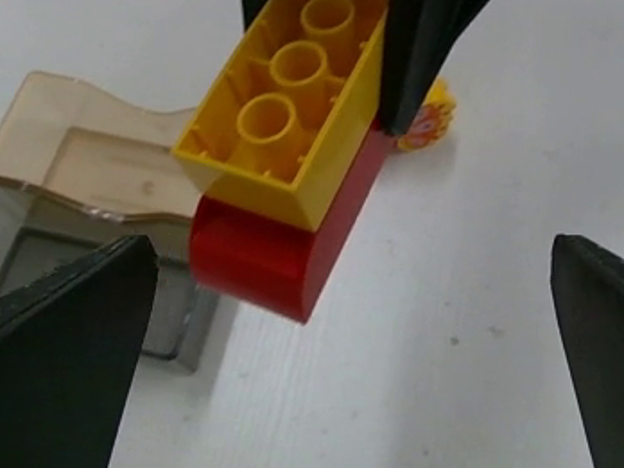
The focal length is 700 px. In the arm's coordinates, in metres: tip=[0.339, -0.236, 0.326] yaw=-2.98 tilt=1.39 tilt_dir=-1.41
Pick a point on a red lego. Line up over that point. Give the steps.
Red lego: pixel (251, 257)
Going straight down, the gripper lands at: (369, 449)
Offset right in the picture ≈ -0.023 m
Offset up in the picture ≈ 0.004 m
Picture right, in the arm's axes = (cos(yaw), sin(yaw)) = (cos(-2.98), sin(-2.98)) = (-0.987, -0.161)
Picture up, in the arm's axes = (-sin(yaw), cos(yaw)) = (0.161, -0.987)
Move = offset right × picture right + offset up × picture up = -0.023 × (-0.987, -0.161) + 0.004 × (0.161, -0.987) = (0.023, 0.000) m
Goal = tip + move = (0.339, -0.236) + (0.023, 0.000) = (0.362, -0.236) m
Length of the move = √(0.023² + 0.000²) = 0.023 m
Lined up already (within 0.02 m)? 0.023 ≥ 0.02, so no
